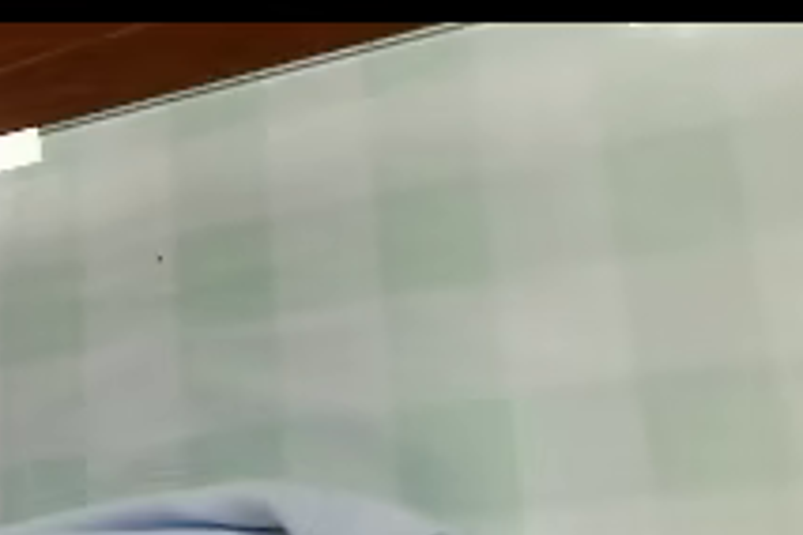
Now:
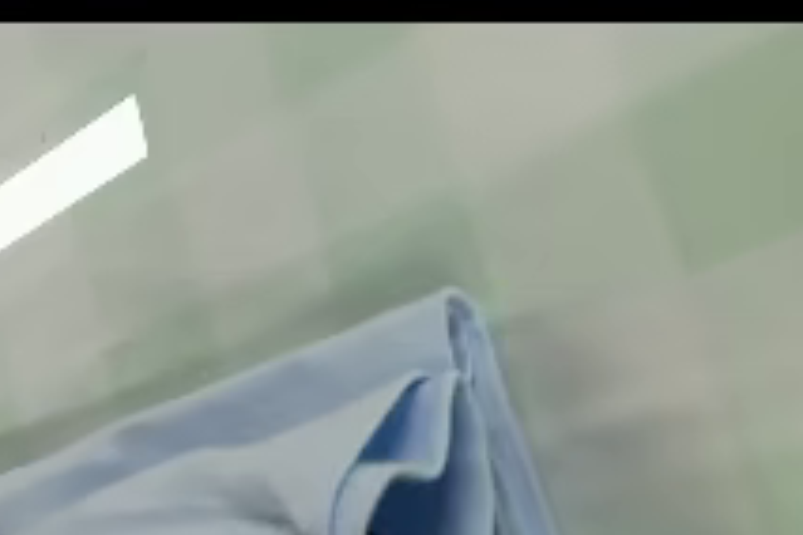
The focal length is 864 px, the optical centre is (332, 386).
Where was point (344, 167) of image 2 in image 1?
[419, 350]
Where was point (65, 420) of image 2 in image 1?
[134, 481]
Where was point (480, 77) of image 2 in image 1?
[533, 319]
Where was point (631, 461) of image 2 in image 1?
out of view
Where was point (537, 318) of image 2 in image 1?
[542, 493]
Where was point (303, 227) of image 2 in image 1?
[378, 384]
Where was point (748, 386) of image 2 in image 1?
out of view
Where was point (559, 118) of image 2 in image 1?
[582, 364]
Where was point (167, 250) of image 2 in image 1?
[258, 370]
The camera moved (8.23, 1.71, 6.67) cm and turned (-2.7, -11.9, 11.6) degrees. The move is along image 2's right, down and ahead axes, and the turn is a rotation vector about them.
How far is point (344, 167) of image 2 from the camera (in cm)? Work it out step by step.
Match in image 1: (419, 350)
Lens distortion: small
With the camera's turn undone = (419, 350) rotated by (2.7, 11.9, -11.6) degrees = (592, 271)
Parallax in x = 592 - 344 = 248 px
Pixels from centre = 592 - 332 = 260 px
Depth = (focal length × move right - pixels from centre × move ahead) / parallax = (864 × 8.23 - 260 × 6.67) / 248 = (7110.72 - 1734.2) / 248 = 5376.52 / 248 = 21.7 cm
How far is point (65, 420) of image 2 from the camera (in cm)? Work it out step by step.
Match in image 1: (134, 481)
Lens distortion: small
With the camera's turn undone = (134, 481) rotated by (2.7, 11.9, -11.6) degrees = (334, 457)
Parallax in x = 334 - 65 = 269 px
Pixels from centre = 334 - 332 = 2 px
Depth = (focal length × move right - pixels from centre × move ahead) / parallax = (864 × 8.23 - 2 × 6.67) / 269 = (7110.72 - 13.34) / 269 = 7097.38 / 269 = 26.4 cm
